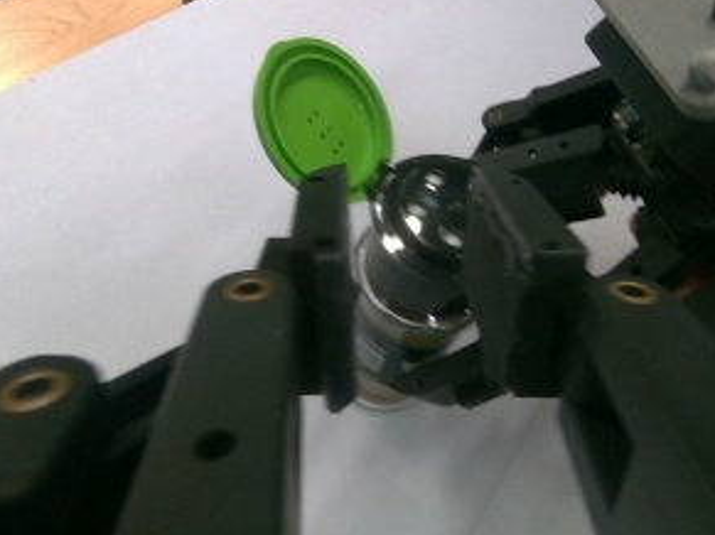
Ranking the spot at x=401, y=143 and the spot at x=667, y=69 by depth, the farther comes out as the spot at x=401, y=143.
The depth of the spot at x=384, y=357 is 16.7 cm.
Between the spot at x=13, y=398 and the spot at x=146, y=126, the one closer to the camera is the spot at x=13, y=398.
The depth of the spot at x=554, y=472 is 20.5 cm.
